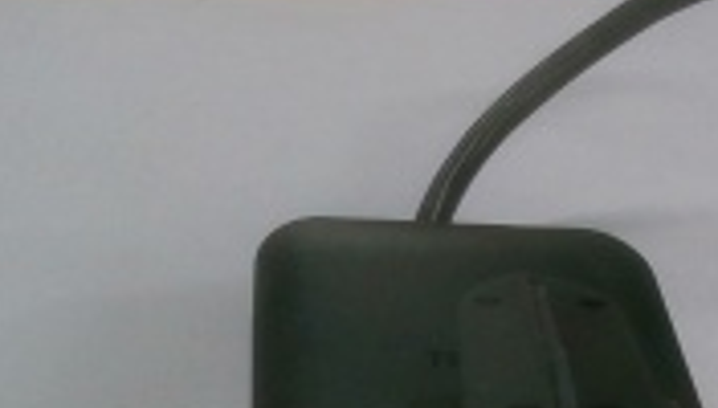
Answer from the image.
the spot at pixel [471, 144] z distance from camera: 18.8 cm.
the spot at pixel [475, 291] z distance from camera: 10.1 cm.
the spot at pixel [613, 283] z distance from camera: 11.4 cm.
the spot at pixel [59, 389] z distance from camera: 17.3 cm.
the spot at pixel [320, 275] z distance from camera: 12.3 cm.
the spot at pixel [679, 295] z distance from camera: 20.8 cm.
